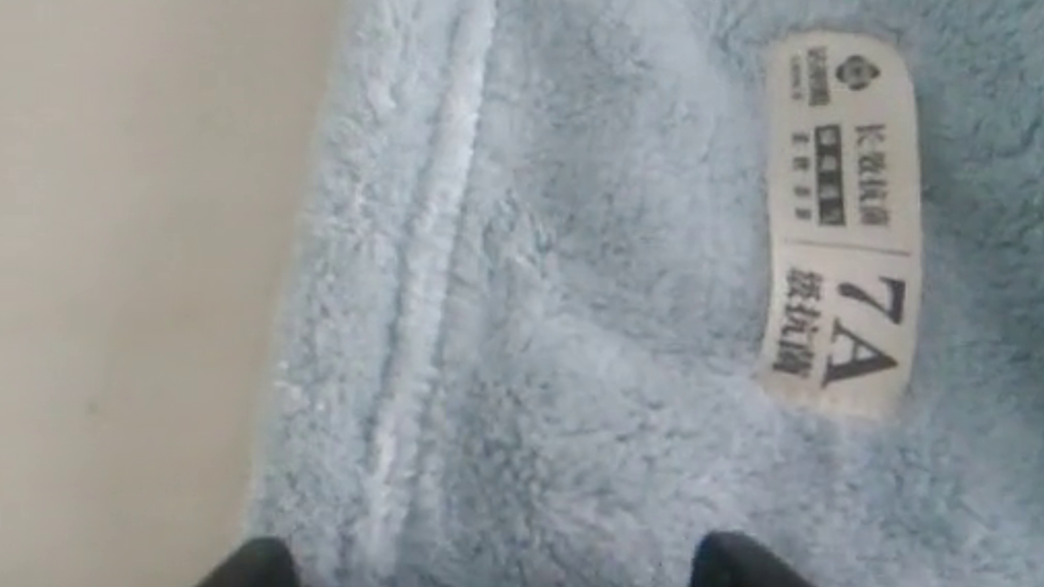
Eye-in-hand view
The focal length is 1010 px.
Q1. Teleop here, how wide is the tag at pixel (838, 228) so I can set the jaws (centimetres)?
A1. 2.1 centimetres

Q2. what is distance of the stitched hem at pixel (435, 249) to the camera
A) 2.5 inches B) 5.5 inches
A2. B

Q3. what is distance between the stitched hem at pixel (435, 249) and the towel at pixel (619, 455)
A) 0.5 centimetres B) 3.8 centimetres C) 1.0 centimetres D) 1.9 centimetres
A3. B

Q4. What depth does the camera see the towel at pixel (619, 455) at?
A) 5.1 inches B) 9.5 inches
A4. A

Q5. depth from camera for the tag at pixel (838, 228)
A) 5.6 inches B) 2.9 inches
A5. A

